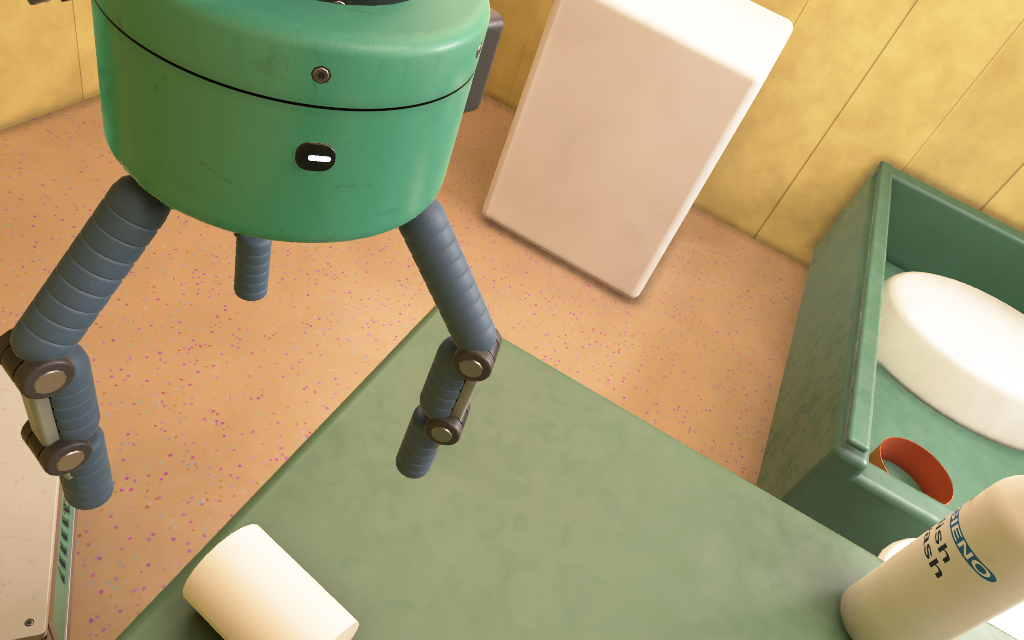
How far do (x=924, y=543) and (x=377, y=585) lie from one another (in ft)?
1.460

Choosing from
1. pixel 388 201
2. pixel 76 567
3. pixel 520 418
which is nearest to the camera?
pixel 388 201

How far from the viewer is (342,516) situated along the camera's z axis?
1.926ft

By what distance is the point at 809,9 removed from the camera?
8.087 feet

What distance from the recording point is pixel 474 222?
2.493m

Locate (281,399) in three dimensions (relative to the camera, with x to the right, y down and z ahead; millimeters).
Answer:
(-561, 193, 1758)

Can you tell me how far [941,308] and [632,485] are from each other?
1.966m

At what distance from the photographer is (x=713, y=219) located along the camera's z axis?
9.872ft

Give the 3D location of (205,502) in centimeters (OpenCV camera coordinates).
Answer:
(-64.7, 38.5, 152.4)

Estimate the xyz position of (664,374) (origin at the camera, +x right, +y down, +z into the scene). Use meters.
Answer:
(0.474, 0.169, 2.244)

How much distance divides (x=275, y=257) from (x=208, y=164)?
201.2cm

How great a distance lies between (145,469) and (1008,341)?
2.416 metres

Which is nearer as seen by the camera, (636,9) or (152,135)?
(152,135)

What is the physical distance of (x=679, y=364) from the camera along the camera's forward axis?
2299 millimetres

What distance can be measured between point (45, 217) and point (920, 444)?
2.477 m

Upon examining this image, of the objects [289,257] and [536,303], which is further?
[536,303]

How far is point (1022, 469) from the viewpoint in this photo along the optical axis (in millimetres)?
2092

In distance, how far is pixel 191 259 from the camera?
198.4 centimetres

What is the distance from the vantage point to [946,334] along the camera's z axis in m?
2.135

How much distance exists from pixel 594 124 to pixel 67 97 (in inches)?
64.61

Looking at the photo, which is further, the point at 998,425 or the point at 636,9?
the point at 998,425

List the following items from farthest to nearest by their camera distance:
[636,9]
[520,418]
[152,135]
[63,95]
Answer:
[63,95] > [636,9] > [520,418] > [152,135]

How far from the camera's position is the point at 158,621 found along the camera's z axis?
493 millimetres
